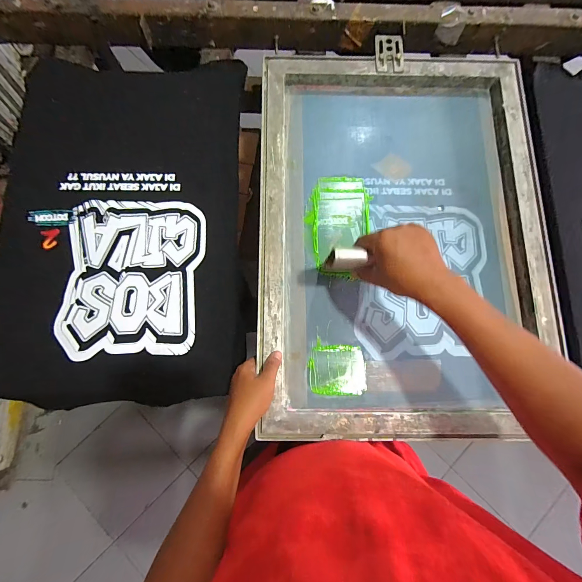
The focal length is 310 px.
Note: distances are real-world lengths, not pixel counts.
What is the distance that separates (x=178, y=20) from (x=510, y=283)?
766 mm

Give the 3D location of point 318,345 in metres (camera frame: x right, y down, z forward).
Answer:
(0.043, 0.090, 0.490)

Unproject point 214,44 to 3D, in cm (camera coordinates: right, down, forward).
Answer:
(-15.4, -48.3, 65.0)

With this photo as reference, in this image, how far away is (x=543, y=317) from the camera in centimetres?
49.1

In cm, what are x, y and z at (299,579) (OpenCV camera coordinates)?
(0.7, 22.2, 21.6)

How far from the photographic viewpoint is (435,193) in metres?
0.570

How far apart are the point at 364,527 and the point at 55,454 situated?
1.541m

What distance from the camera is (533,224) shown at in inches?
21.08

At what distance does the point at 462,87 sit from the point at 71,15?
2.467 ft

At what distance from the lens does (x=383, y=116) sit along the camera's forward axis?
2.043 feet

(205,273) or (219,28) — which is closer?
(205,273)

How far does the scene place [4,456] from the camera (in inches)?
45.18

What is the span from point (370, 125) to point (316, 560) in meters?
0.667

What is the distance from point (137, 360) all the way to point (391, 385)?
0.407m

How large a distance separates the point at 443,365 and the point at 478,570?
325 mm

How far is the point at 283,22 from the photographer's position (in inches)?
24.16

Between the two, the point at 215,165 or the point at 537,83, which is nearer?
the point at 215,165

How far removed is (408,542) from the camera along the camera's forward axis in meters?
0.220

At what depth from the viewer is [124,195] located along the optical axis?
21.50 inches

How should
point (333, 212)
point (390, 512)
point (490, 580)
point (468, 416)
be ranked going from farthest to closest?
point (333, 212)
point (468, 416)
point (390, 512)
point (490, 580)

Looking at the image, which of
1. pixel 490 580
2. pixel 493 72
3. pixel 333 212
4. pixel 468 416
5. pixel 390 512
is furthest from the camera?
pixel 493 72

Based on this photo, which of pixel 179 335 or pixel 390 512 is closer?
pixel 390 512

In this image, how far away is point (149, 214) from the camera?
0.538 m
